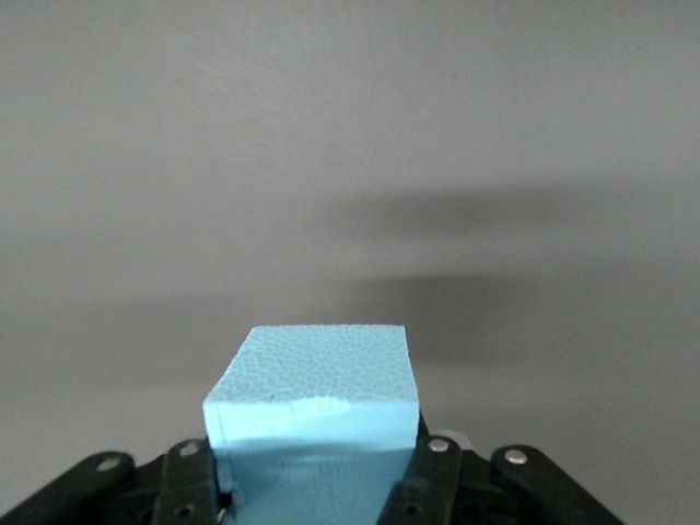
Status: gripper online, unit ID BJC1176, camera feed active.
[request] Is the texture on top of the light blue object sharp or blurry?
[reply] Sharp
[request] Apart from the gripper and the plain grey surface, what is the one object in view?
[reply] Block
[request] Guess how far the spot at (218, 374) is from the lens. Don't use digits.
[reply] three hundred thirty-six millimetres
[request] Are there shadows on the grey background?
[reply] Yes, there are soft shadows.
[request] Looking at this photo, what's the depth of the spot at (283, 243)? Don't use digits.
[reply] three hundred three millimetres
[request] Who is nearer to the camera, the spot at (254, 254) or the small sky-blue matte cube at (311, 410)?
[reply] the small sky-blue matte cube at (311, 410)
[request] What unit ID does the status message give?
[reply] The unit ID is BJC1176.
